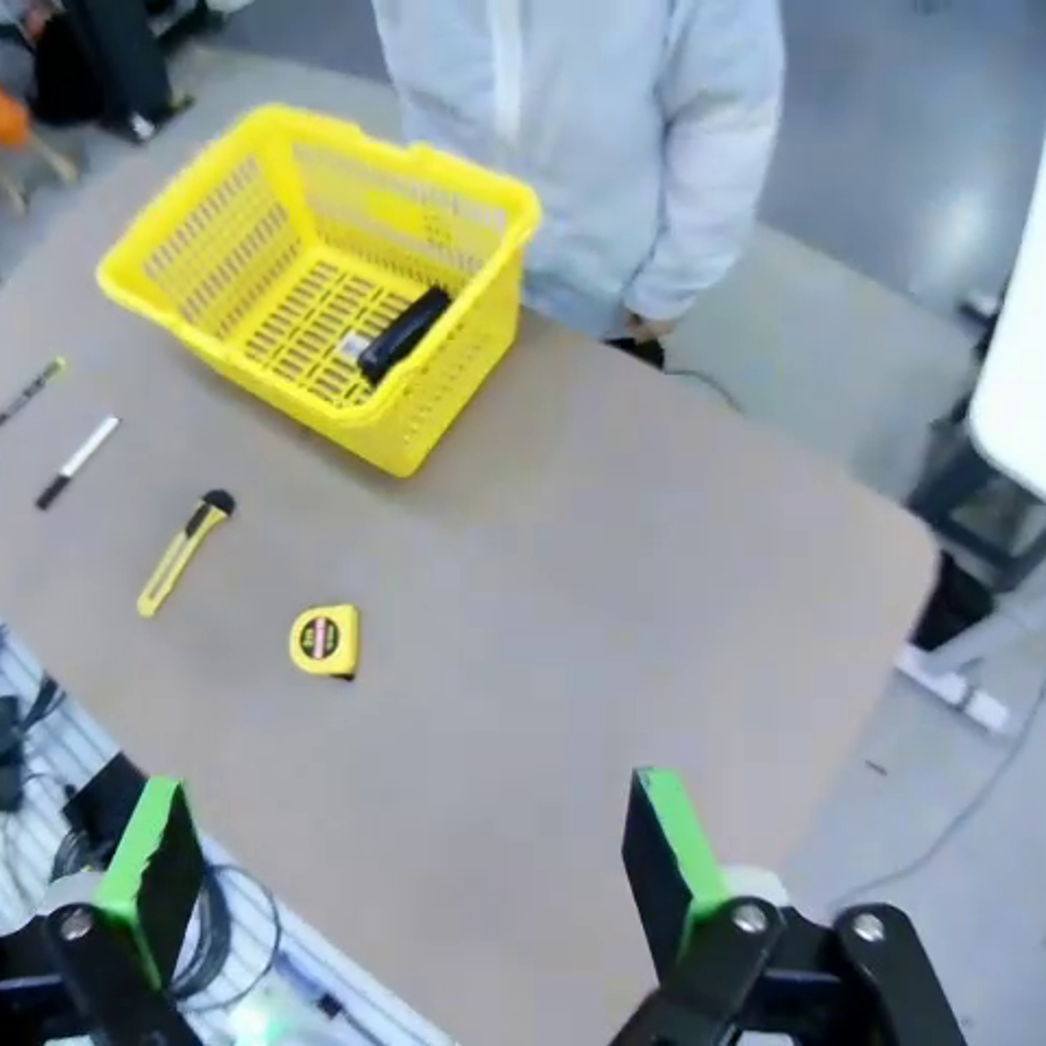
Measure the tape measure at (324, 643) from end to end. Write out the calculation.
Actual span ≈ 5.9 cm
Endpoints: (324, 606), (324, 674)
Apparent span = 674 − 606 = 68 px
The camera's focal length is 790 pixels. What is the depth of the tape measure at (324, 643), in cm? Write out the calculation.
Depth = focal length × actual span ÷ apparent span = 790 × 5.9 ÷ 68 = 68.5 cm
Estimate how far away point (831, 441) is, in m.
1.628
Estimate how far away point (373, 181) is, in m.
0.708
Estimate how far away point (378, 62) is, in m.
2.323
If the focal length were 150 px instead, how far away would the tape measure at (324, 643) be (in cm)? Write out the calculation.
Depth = focal length × actual span ÷ apparent span = 150 × 5.9 ÷ 68 = 13.0 cm
